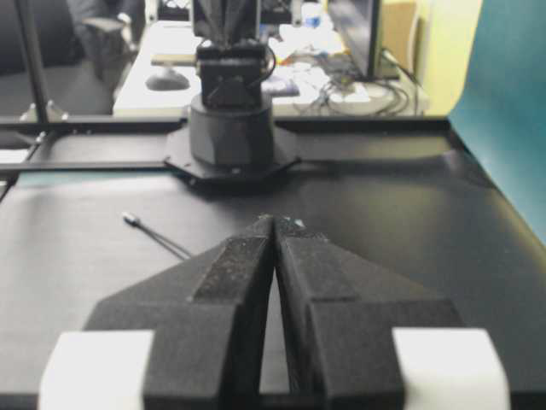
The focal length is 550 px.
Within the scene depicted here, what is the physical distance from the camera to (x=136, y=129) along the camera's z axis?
755 mm

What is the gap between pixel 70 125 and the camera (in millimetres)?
752

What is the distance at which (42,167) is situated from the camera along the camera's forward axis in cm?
64.5

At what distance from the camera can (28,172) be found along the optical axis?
64.2 centimetres

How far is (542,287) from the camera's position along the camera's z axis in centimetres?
49.0

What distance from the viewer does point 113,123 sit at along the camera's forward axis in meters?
0.752
